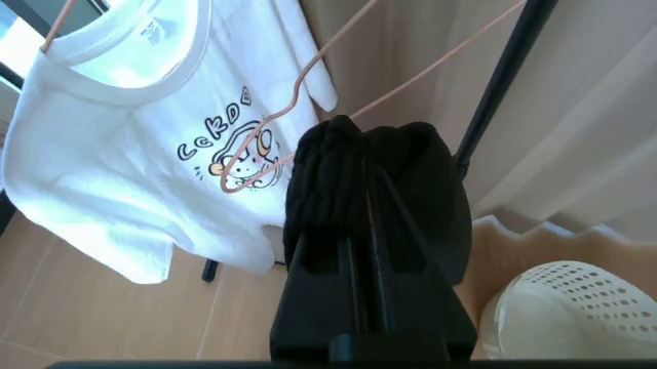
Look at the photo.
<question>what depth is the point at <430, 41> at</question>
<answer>About 56.2cm</answer>
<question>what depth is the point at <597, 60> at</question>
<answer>About 50.4cm</answer>
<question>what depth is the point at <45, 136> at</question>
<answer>About 34.4cm</answer>
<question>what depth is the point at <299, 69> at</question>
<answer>About 59.2cm</answer>
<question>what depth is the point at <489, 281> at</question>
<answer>About 120.7cm</answer>
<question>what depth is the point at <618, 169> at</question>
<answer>About 73.9cm</answer>
